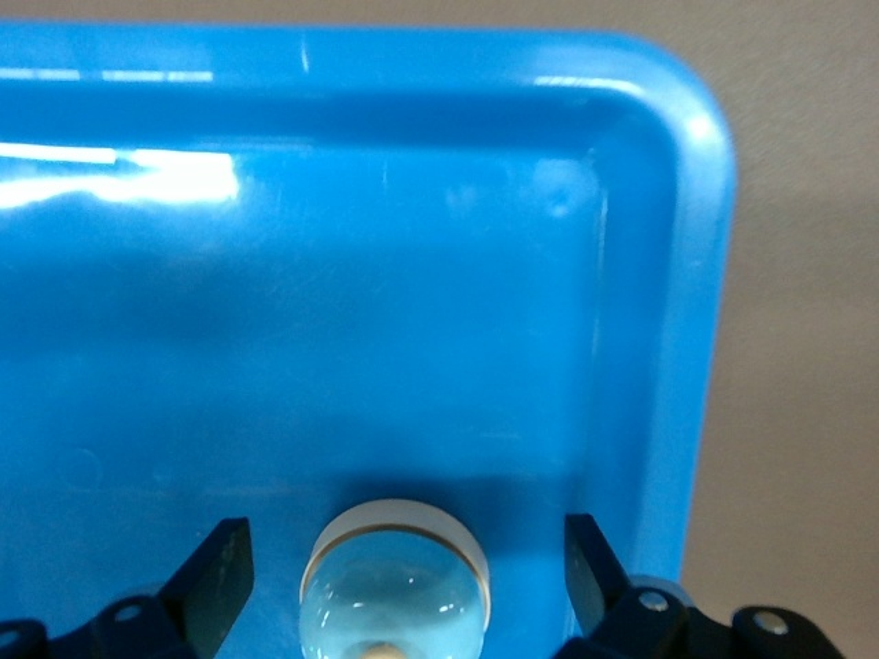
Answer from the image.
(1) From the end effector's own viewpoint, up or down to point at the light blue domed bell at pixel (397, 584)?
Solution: down
